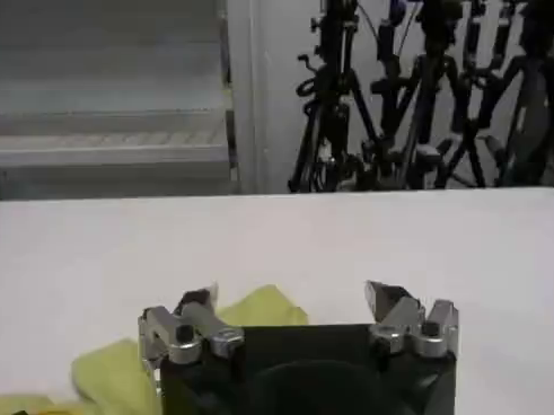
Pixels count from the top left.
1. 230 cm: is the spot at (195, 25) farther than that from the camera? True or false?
False
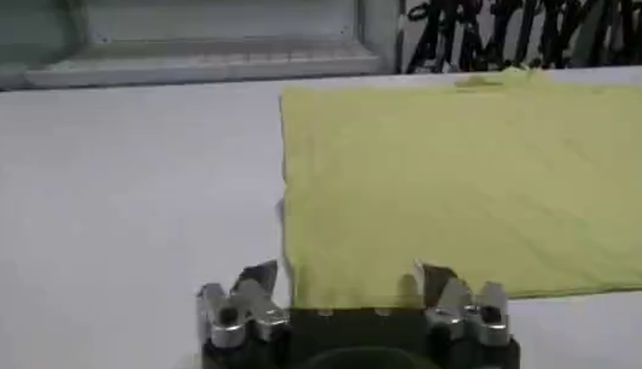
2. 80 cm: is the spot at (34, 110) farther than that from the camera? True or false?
False
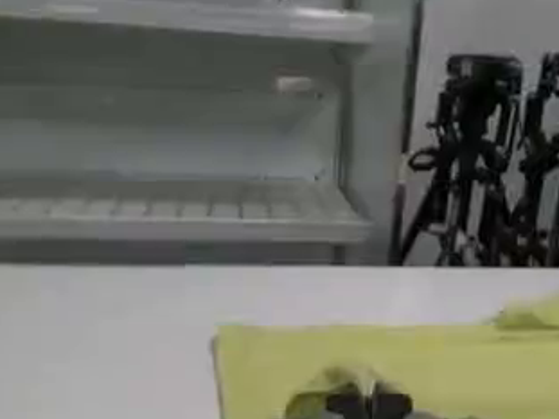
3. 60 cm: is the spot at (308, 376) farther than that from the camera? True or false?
False
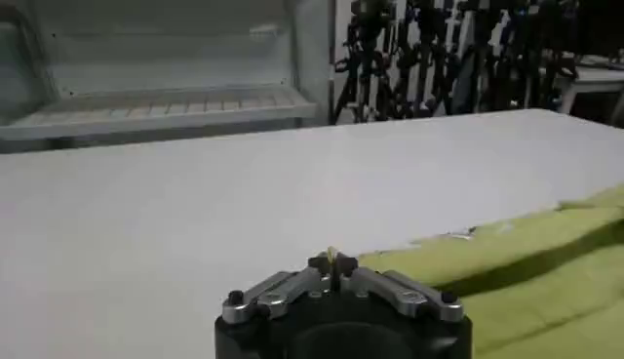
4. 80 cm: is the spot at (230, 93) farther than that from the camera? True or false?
True
